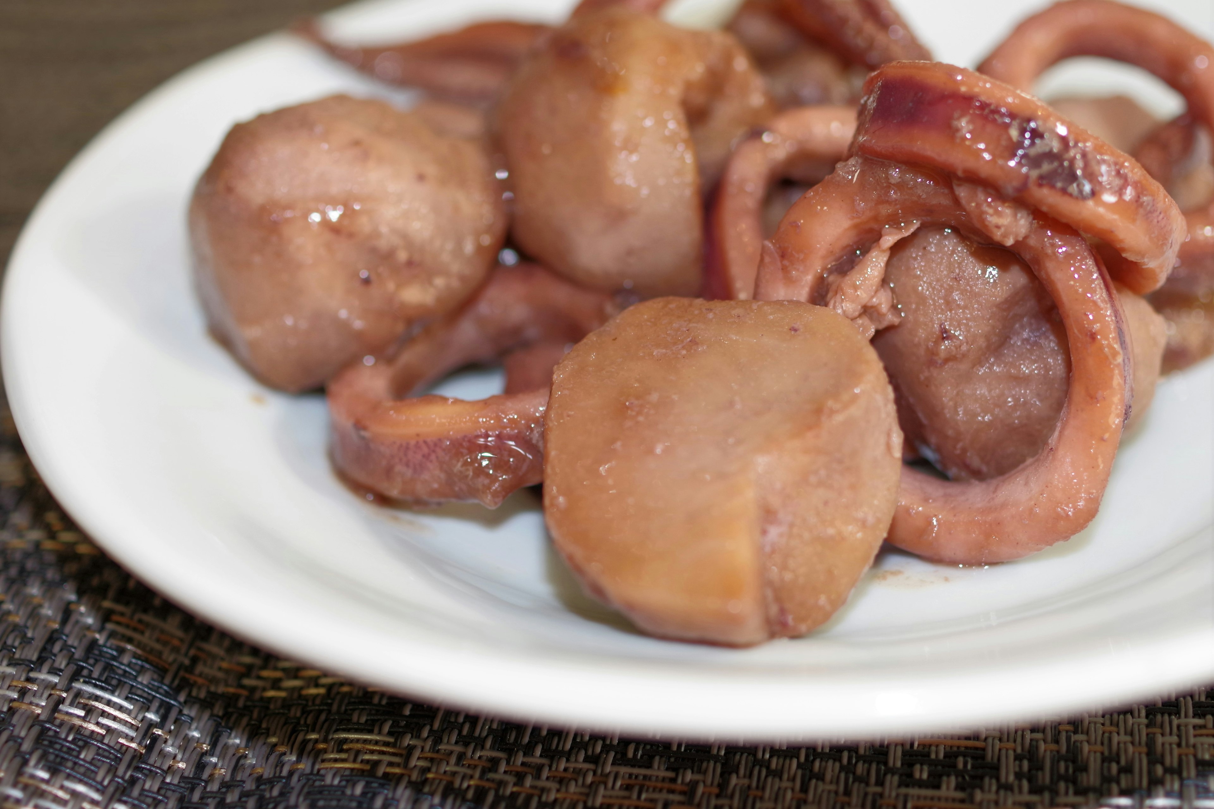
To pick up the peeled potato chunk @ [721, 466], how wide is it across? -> 4.0cm
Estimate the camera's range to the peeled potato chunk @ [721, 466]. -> 15.6cm
